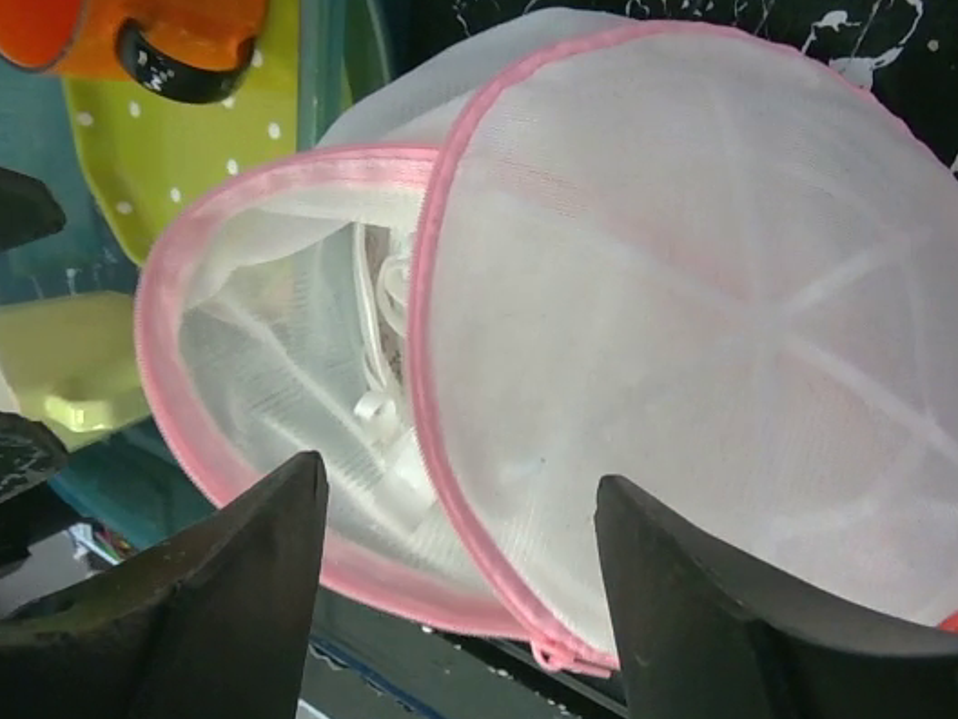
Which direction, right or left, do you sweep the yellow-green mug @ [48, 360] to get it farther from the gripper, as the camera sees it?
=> left
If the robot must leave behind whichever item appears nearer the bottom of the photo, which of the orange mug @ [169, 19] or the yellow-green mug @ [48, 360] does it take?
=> the orange mug
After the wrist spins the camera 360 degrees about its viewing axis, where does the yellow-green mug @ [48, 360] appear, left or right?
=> left
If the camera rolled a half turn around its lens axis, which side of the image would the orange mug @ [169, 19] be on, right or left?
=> right
